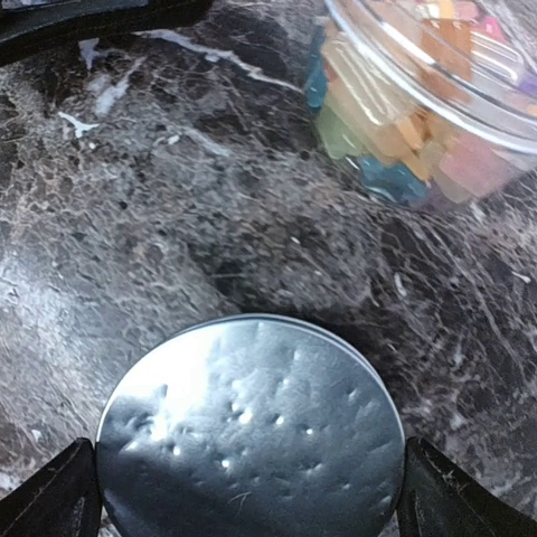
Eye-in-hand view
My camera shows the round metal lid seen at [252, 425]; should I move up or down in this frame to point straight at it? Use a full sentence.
In the wrist camera frame, the gripper points at the round metal lid seen at [252, 425] by going up.

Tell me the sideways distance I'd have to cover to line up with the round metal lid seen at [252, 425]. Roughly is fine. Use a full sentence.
The off-center distance of the round metal lid seen at [252, 425] from the gripper centerline is 1 millimetre to the right.

